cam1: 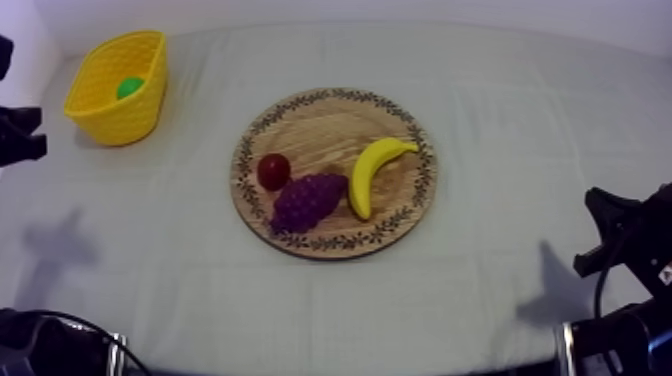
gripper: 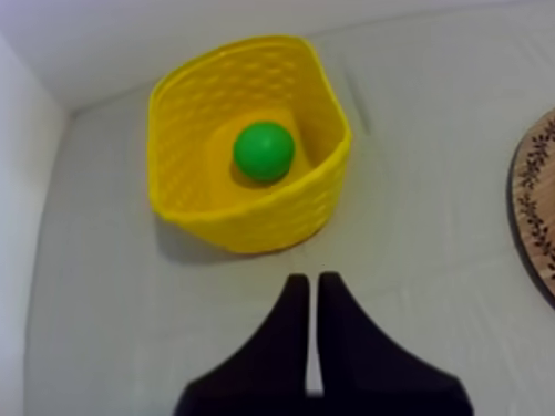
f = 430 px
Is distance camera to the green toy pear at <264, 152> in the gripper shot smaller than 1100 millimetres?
yes
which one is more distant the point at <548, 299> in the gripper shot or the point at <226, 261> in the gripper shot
the point at <226, 261> in the gripper shot
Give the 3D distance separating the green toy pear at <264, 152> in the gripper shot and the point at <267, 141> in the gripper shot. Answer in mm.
about 12 millimetres
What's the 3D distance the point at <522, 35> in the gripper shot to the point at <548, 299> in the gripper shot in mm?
about 411 millimetres
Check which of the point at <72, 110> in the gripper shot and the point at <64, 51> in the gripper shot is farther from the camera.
the point at <72, 110> in the gripper shot
